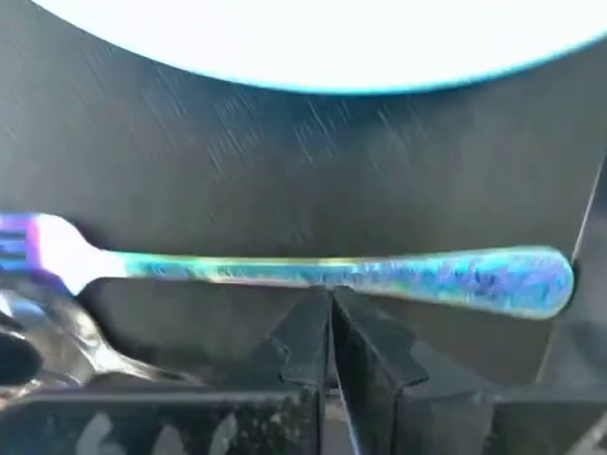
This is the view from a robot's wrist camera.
### What's the additional depth of pixel (433, 124) compared with pixel (352, 324)?
Compared with pixel (352, 324), pixel (433, 124) is farther from the lens by 0.042 meters.

### Please estimate how far pixel (158, 282) lies from the fork at (301, 271).
The actual distance between pixel (158, 282) and the fork at (301, 271) is close to 0.045 meters.

### Work out how far the fork at (301, 271) is from the camera's viewpoint.
The camera sees the fork at (301, 271) at a depth of 0.125 meters.

### At what distance from the camera does pixel (581, 291) appear?
The camera's distance to pixel (581, 291) comes out to 0.122 meters.

### How far is pixel (158, 282) from where the picture was taken?
The camera sees pixel (158, 282) at a depth of 0.127 meters.

### Find the depth of pixel (1, 283).
The range from the camera to pixel (1, 283) is 0.123 meters.

### Are the camera and pixel (111, 53) less than 0.06 meters apart? (yes/no)
no

### Give the depth of pixel (534, 182) relative to the camera.
From where the picture was taken, pixel (534, 182) is about 0.123 meters away.

